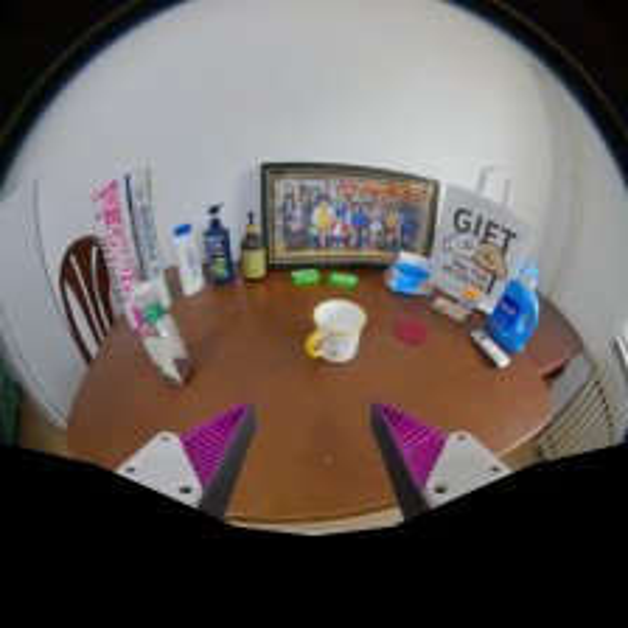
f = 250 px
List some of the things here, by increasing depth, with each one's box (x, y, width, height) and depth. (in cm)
clear plastic bottle: [135, 280, 56, 104]; 33.7 cm
blue detergent bottle: [488, 261, 50, 92]; 48.6 cm
white mug: [306, 300, 61, 62]; 49.1 cm
white remote control: [471, 331, 39, 36]; 52.3 cm
red coaster: [395, 320, 34, 25]; 56.3 cm
white gift bag: [429, 168, 101, 146]; 57.9 cm
dark blue pump bottle: [205, 205, 28, 81]; 60.4 cm
white bottle: [174, 224, 31, 70]; 62.5 cm
blue tissue pack: [384, 252, 48, 45]; 67.0 cm
green small box: [328, 272, 31, 17]; 70.7 cm
framed group photo: [261, 163, 179, 106]; 71.4 cm
green small box: [292, 269, 28, 17]; 71.6 cm

